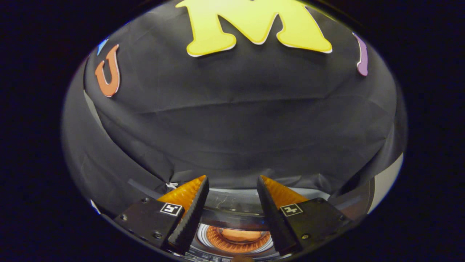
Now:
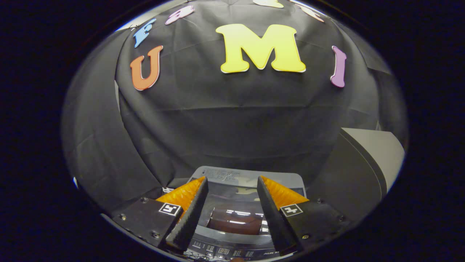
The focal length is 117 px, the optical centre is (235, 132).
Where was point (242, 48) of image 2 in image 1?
[219, 16]
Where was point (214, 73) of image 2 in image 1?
[182, 61]
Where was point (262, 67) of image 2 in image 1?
[261, 41]
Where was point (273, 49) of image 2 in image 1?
[277, 16]
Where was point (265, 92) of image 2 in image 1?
[267, 80]
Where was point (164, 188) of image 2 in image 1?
[167, 184]
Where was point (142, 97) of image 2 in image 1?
[114, 103]
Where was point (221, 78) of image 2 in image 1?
[193, 65]
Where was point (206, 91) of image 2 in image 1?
[177, 86]
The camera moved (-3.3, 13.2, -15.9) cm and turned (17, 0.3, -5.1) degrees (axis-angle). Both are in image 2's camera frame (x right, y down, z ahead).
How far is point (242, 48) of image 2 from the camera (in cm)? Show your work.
Same point in image 1: (219, 16)
Lens distortion: too large to triangulate
Depth ≈ 35.2 cm
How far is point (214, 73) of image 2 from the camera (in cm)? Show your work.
Same point in image 1: (182, 61)
Lens distortion: too large to triangulate
Depth ≈ 43.8 cm
